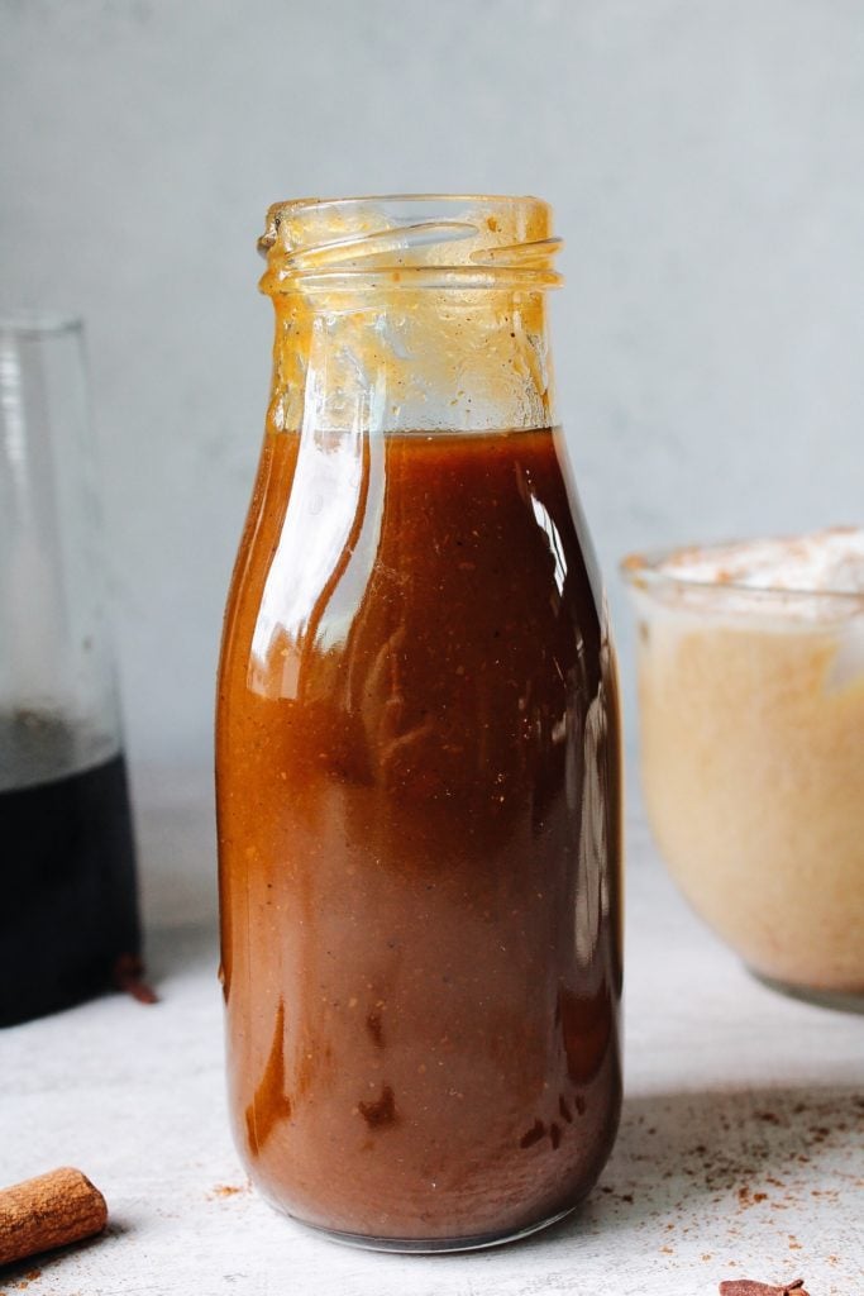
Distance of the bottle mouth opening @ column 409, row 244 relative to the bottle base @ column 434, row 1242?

16.0 centimeters

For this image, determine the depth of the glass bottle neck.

39.1 centimeters

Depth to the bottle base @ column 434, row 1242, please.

40.2 centimeters

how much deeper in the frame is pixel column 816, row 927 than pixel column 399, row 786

11.2 centimeters

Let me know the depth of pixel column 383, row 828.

38.9 centimeters

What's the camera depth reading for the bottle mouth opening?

38.6 centimeters

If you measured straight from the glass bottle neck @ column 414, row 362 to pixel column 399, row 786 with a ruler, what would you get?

6.7 centimeters

